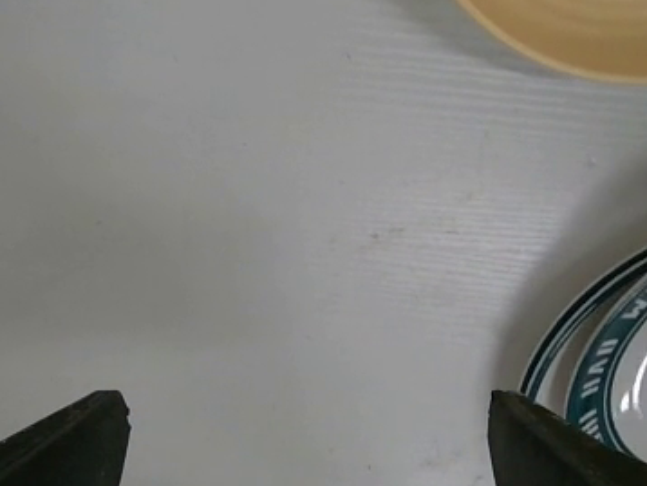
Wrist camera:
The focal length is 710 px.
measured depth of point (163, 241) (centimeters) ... 28.4
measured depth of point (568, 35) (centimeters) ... 24.2
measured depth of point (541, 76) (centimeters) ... 26.6
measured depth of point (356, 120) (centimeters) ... 26.9
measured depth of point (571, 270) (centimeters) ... 30.1
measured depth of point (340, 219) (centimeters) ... 28.5
